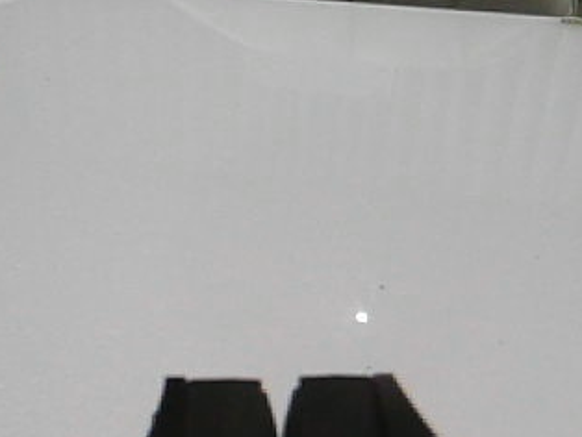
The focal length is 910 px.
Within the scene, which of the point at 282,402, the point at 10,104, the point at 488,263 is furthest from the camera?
the point at 10,104

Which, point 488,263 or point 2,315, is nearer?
point 2,315

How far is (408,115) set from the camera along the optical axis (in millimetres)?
651

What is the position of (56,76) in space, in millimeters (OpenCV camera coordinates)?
(-174, -105, 671)

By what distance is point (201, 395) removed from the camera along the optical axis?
10.4 cm

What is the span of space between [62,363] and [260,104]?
0.31 meters

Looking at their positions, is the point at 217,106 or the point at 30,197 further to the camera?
the point at 217,106

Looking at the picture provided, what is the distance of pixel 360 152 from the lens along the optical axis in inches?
23.27

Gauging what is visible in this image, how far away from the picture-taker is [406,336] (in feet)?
1.39

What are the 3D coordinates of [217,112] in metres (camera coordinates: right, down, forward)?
(-0.051, -0.075, 0.636)

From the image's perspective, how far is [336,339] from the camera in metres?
0.42

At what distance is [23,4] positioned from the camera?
31.96 inches

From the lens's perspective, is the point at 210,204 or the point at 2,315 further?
the point at 210,204

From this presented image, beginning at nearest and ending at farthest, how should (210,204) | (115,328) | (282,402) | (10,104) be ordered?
1. (282,402)
2. (115,328)
3. (210,204)
4. (10,104)

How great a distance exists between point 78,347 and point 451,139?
31.5 cm

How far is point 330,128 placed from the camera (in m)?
0.62

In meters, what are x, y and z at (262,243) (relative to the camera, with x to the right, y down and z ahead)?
(-0.015, 0.013, 0.486)

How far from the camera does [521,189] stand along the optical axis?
22.10 inches

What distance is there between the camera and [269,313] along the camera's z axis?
0.43 metres

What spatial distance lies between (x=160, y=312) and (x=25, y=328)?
6.1 centimetres

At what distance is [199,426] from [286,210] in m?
0.42

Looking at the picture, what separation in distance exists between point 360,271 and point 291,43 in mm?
349

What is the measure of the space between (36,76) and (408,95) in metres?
0.28
